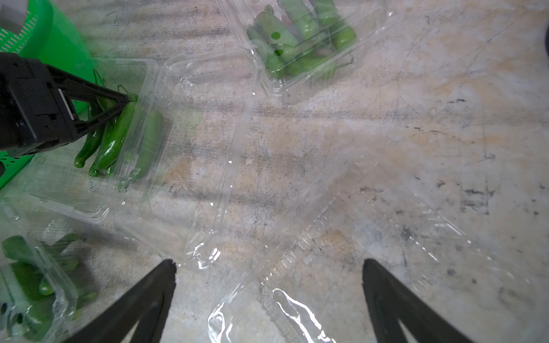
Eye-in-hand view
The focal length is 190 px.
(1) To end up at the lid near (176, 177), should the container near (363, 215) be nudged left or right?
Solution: left
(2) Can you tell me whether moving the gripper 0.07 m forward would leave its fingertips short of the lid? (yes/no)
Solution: Yes.
